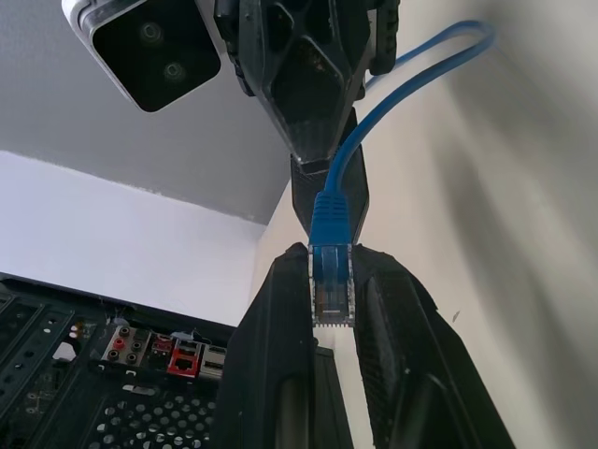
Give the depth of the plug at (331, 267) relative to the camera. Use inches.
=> About 3.6 inches.
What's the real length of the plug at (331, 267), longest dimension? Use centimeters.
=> Around 3.6 centimeters, longest side.
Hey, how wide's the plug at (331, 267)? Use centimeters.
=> My estimate is 1.0 centimeters.
